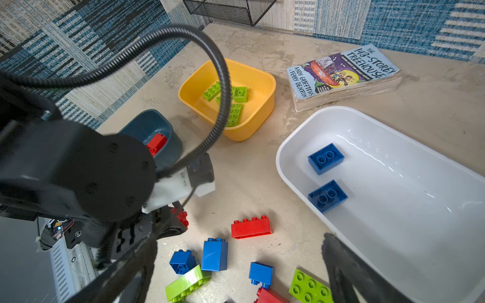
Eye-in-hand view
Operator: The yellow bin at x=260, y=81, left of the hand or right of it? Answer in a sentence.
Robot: To bring the tool in line with the yellow bin at x=260, y=81, nudge it right.
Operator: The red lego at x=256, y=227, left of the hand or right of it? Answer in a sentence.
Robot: To bring the tool in line with the red lego at x=256, y=227, nudge it right.
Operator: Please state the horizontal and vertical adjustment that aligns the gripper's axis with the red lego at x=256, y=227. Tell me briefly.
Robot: You'd move 0.027 metres right and 0.146 metres down.
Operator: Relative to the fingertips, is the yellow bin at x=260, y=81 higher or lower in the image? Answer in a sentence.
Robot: In the image, the yellow bin at x=260, y=81 appears higher than the fingertips.
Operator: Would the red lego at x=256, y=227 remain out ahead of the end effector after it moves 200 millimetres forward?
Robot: No.
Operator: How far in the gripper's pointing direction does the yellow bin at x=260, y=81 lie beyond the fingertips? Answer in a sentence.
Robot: The yellow bin at x=260, y=81 lies ahead of the gripper tips, along the gripper axis, by 0.386 metres.
